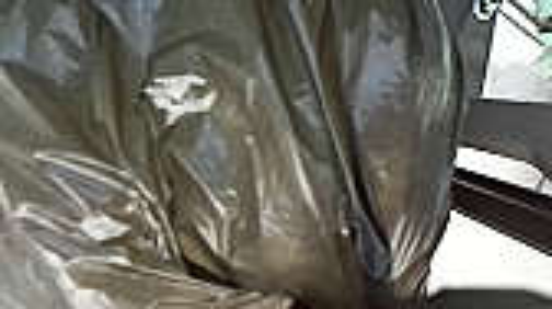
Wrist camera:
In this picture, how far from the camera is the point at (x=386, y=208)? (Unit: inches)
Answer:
About 5.3 inches from the camera.
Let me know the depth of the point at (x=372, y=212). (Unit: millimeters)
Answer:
The point at (x=372, y=212) sits about 133 millimeters away.
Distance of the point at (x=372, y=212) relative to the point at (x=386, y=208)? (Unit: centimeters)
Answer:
Somewhere around 0.7 centimeters.
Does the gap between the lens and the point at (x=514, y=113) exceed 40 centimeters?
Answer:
no
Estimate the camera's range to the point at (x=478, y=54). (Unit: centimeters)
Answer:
Around 60.0 centimeters.
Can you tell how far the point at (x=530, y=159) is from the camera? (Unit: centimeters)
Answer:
It's about 15.8 centimeters away.
